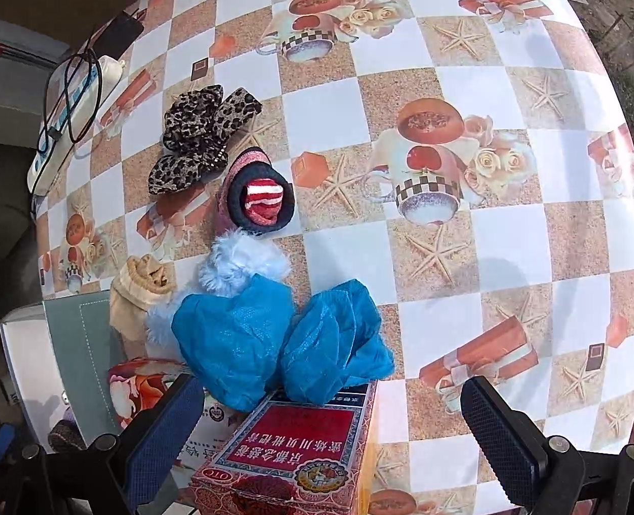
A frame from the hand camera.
[request] How far apart are the rolled striped sock near <262, 205> and the spot at <315, 500> in real space, point to point?
(A) 27.7 cm
(B) 17.5 cm
[reply] (B)
[request] Find the distance between the red printed carton near <293, 488> and the camera.
(A) 10.6 cm
(B) 22.3 cm
[reply] (A)
[request] Now find how far the leopard-print bow near <202, 140> is from the spot at <241, 210>.
(A) 27.3 cm
(B) 12.4 cm
(C) 18.4 cm
(D) 8.4 cm
[reply] (D)
[request] Please tell me the depth of the spot at <171, 359> as seen from the camera.
(A) 28.0 cm
(B) 44.2 cm
[reply] (A)
